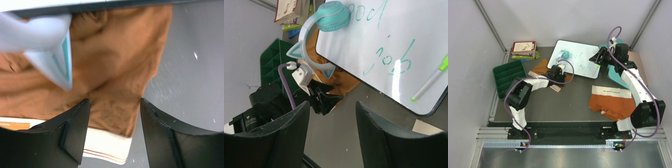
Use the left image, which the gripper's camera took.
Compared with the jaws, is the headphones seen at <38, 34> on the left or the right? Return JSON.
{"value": "left"}

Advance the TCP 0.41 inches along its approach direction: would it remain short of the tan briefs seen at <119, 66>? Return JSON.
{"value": true}

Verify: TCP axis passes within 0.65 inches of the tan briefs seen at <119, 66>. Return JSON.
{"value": false}

